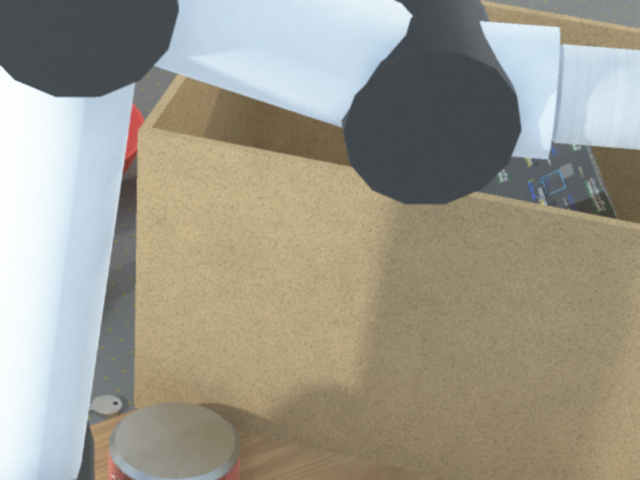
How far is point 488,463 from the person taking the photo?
127.8cm

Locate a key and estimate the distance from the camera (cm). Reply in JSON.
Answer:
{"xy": [106, 406], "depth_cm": 132.7}

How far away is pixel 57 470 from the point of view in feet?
3.410

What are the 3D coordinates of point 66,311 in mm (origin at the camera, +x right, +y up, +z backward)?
(-127, -36, -978)

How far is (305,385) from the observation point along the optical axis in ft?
4.212

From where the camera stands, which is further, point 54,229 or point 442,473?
point 442,473

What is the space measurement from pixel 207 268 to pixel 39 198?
328 millimetres

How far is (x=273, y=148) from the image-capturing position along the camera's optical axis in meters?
1.498

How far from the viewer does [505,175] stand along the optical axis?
4.198 ft

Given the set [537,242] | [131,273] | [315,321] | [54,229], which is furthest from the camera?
[131,273]

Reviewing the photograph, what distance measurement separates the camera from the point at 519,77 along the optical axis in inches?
38.86

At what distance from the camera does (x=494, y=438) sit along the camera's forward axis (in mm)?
1266

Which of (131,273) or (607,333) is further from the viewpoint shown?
(131,273)

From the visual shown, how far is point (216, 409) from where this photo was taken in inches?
51.79

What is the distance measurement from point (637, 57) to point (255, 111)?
1.718ft

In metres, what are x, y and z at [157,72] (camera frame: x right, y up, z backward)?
(-0.144, 0.148, -1.724)

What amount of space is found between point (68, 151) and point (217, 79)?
0.265ft

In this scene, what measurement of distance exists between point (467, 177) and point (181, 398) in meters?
0.386
